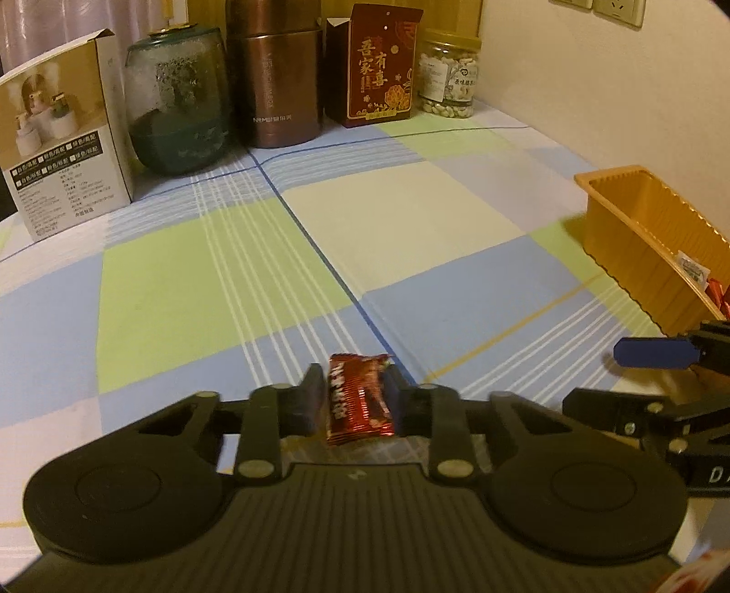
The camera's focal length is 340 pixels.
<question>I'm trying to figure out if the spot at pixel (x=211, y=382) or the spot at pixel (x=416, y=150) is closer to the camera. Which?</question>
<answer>the spot at pixel (x=211, y=382)</answer>
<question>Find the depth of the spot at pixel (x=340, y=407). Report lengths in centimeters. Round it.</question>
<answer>14 cm</answer>
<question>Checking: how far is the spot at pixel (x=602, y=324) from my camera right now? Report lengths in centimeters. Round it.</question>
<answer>21 cm</answer>
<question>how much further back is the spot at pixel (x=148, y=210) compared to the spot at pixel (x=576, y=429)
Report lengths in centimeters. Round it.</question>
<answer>22 cm</answer>
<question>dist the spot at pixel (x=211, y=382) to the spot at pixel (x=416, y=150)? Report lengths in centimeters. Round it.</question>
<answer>34 cm</answer>
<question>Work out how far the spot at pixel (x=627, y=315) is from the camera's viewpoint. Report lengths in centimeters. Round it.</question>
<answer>22 cm</answer>
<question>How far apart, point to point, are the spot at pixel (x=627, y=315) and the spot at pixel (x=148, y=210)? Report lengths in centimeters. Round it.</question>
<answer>44 cm</answer>
